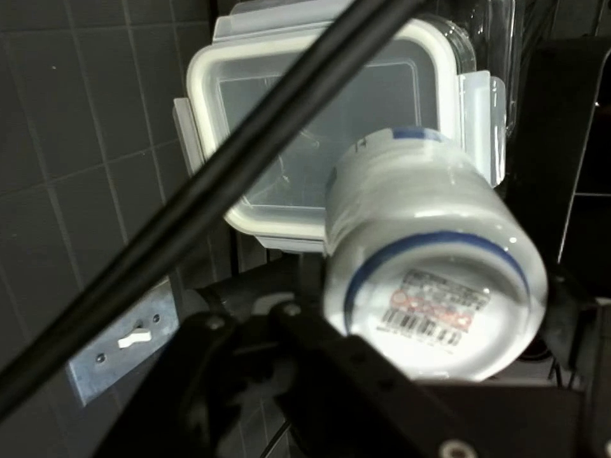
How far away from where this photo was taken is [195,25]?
0.440 m

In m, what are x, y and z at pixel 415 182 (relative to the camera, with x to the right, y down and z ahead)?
(0.035, -0.015, 0.147)

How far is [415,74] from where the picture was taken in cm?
25.0

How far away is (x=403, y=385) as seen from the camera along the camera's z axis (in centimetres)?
8.5

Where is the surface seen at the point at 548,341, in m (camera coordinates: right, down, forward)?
(0.076, 0.035, 0.140)

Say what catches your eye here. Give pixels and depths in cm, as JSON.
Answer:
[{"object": "mug", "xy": [419, 191], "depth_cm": 14.1}]

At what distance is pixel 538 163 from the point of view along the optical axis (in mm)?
259

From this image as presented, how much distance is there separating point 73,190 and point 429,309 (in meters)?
0.317

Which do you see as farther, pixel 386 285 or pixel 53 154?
pixel 53 154

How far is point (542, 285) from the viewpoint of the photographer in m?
0.136

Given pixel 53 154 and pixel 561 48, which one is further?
pixel 53 154

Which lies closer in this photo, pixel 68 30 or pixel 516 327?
pixel 516 327

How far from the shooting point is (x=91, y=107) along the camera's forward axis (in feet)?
1.213

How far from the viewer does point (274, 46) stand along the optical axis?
283mm

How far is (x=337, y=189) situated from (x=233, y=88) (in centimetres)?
18.0

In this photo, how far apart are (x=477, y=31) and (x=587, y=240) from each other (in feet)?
0.492

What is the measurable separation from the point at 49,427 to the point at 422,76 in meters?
0.379

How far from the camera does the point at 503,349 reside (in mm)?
143
